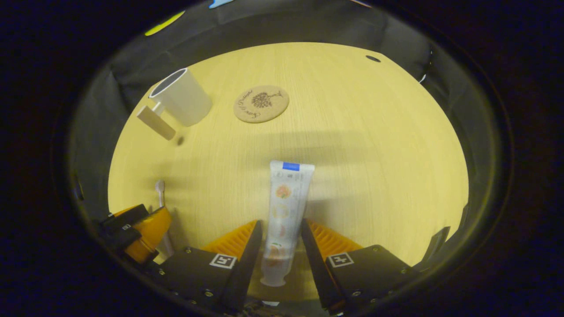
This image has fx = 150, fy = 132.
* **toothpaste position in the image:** <284, 211>
